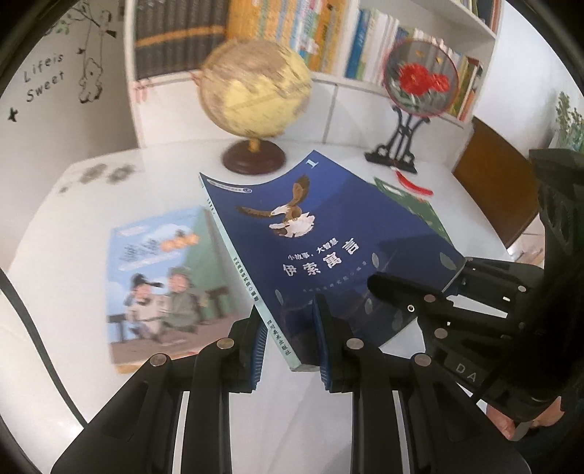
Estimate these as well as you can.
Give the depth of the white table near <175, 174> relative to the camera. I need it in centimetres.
From the lens, the white table near <175, 174> is about 39.9 centimetres away.

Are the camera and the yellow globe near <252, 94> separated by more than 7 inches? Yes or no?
yes

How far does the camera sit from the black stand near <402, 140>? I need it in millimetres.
The black stand near <402, 140> has a depth from the camera of 479 millimetres.

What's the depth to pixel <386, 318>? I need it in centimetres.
From the lens, pixel <386, 318> is about 13.6 centimetres away.

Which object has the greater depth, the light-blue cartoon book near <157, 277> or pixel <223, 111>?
Between the light-blue cartoon book near <157, 277> and pixel <223, 111>, the one lying at greater depth is pixel <223, 111>.

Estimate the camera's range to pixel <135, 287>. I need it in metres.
In this image, the depth of pixel <135, 287> is roughly 0.233 metres.

